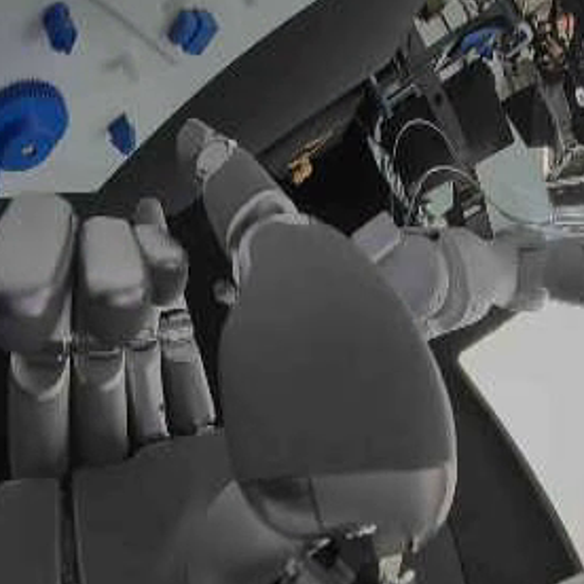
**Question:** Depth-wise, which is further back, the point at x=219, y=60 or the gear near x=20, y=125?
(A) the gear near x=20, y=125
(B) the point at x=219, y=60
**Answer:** B

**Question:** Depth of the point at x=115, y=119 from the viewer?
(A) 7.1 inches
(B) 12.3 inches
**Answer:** A

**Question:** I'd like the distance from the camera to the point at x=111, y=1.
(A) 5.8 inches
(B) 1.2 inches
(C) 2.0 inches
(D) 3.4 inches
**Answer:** D

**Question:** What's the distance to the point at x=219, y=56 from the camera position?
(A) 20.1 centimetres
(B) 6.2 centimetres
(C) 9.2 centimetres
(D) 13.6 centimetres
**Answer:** A

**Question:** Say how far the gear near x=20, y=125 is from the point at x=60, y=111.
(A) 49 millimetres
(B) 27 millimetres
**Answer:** B

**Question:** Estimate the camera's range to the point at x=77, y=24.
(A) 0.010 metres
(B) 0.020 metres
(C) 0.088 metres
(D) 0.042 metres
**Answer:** C

